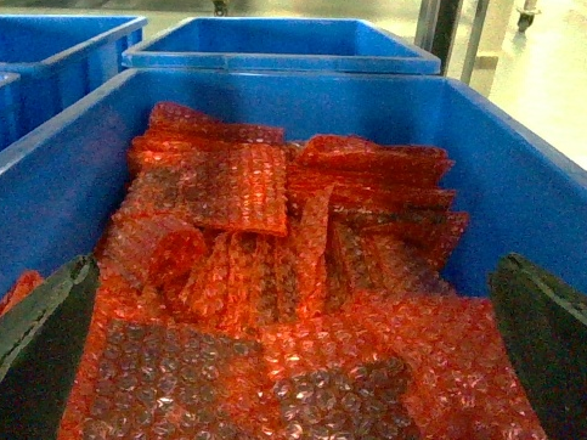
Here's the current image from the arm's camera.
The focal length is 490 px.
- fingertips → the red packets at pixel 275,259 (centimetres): 26
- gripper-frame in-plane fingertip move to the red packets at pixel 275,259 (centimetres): right: 1, down: 17
